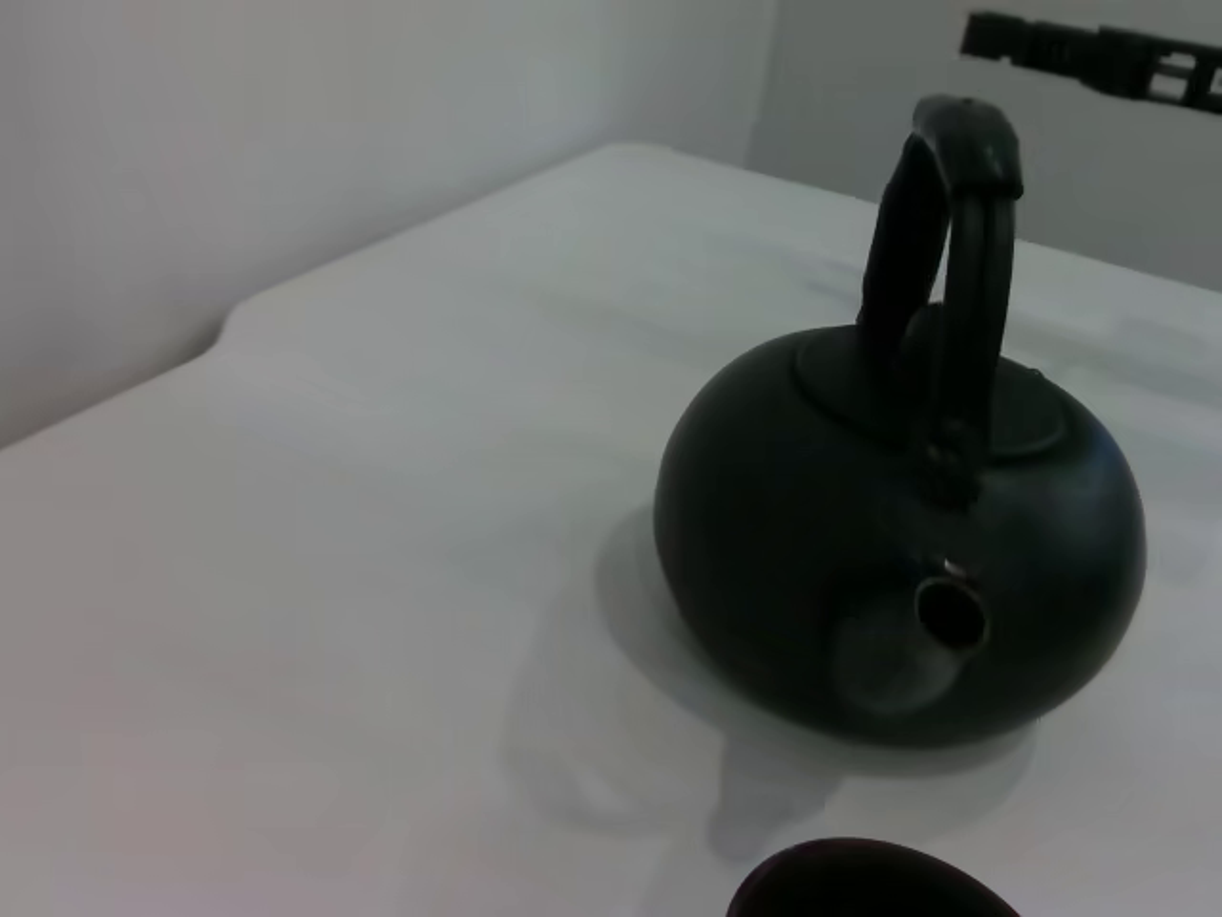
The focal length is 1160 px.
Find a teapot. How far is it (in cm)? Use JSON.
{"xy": [902, 526], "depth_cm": 26.8}
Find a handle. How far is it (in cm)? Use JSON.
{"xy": [957, 182], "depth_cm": 25.9}
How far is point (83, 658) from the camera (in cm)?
30.6
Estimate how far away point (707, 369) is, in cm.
50.0
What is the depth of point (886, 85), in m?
0.92
